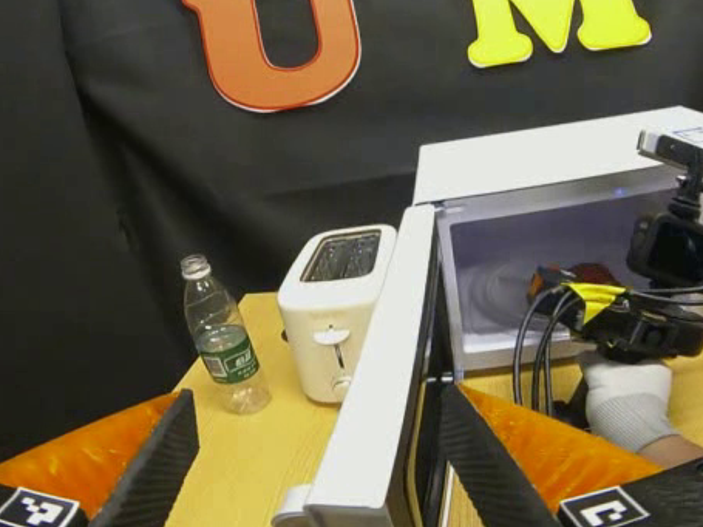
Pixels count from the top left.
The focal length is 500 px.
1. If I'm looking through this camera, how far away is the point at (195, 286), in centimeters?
Approximately 46.9 centimeters.
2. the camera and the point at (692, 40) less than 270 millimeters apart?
no
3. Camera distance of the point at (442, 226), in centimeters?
About 42.8 centimeters from the camera.
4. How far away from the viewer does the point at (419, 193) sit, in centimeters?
It's 44.5 centimeters away.
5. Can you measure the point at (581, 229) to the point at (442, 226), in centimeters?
About 28.2 centimeters.
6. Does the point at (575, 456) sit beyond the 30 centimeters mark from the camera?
no
